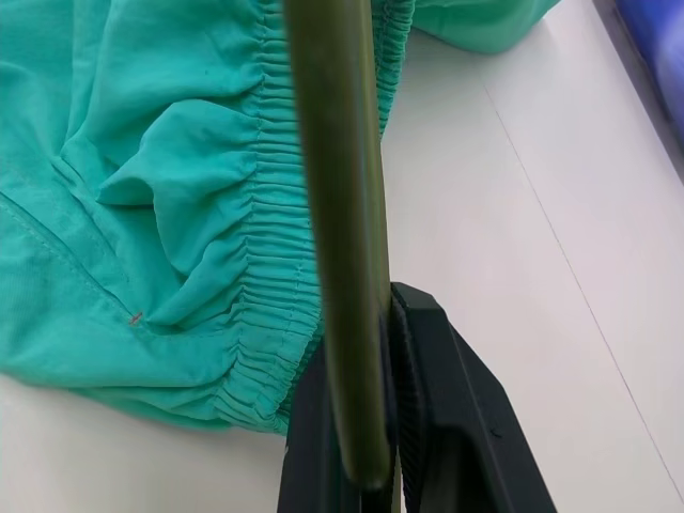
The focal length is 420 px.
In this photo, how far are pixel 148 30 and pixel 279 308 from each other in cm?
8.0

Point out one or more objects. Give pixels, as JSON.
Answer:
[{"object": "olive wire", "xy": [337, 234]}]

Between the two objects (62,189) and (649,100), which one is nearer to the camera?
(62,189)

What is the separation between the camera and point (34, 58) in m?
0.132

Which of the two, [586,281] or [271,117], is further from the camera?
[586,281]

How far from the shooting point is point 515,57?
30.7 cm

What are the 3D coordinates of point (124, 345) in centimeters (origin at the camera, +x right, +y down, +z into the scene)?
(-5.3, 2.2, 10.5)

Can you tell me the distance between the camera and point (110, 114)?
0.113 meters

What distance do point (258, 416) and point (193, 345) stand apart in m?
0.023

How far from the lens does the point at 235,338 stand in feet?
0.339

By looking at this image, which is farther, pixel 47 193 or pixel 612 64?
pixel 612 64

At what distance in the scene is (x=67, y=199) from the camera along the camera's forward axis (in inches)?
4.60

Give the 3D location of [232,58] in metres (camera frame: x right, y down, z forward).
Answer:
(-0.027, -0.052, 0.110)

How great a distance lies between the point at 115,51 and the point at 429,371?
0.111 m

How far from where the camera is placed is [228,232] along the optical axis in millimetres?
104

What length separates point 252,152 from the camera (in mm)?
107

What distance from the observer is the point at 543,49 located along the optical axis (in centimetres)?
33.4

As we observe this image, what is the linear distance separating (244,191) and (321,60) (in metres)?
0.065
